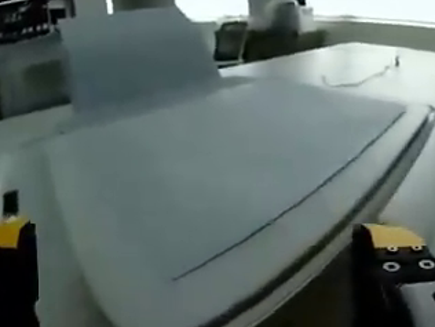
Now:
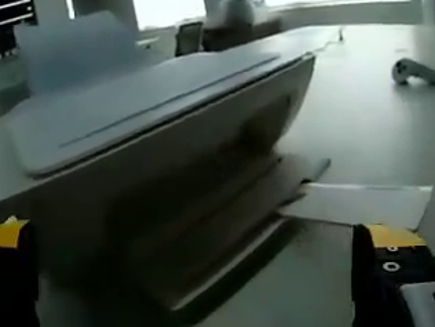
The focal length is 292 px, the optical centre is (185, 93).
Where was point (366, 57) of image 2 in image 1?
[426, 91]
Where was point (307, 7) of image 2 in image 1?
[356, 22]
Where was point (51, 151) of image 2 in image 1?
[148, 284]
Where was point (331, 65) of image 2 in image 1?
[395, 97]
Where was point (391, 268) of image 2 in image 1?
on the gripper
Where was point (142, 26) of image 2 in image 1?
[180, 18]
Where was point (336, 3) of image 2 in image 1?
[385, 22]
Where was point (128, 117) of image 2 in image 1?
[267, 214]
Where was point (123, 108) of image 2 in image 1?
[242, 182]
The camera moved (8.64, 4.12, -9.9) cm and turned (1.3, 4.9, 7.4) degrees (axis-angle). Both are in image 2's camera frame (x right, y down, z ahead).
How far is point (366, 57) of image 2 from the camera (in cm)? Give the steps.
Same point in image 1: (426, 91)
Lens distortion: too large to triangulate
Estimated depth ≈ 84.2 cm
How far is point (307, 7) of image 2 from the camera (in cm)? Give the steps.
Same point in image 1: (356, 22)
Lens distortion: too large to triangulate
Estimated depth ≈ 236.0 cm
